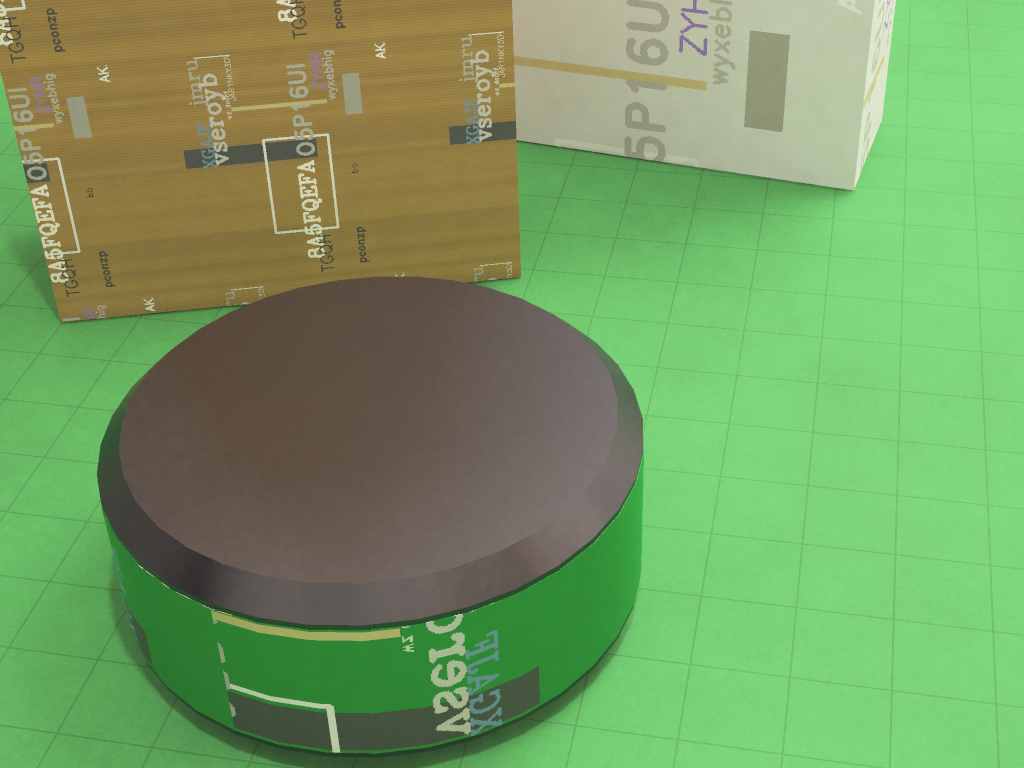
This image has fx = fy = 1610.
Q1. Now find how far pixel <429, 269> is from the can near <376, 514>.
[A] 11.6 centimetres
[B] 5.9 centimetres
[C] 44.5 centimetres
[D] 22.7 centimetres
A1. [A] 11.6 centimetres

Q2. How much depth separates the can near <376, 514> from pixel <1022, 329>?
[A] 6.3 centimetres
[B] 9.2 centimetres
A2. [B] 9.2 centimetres

Q3. Is pixel <283, 153> or is pixel <183, 349> the farther one from the camera?
[A] pixel <183, 349>
[B] pixel <283, 153>
A3. [B] pixel <283, 153>

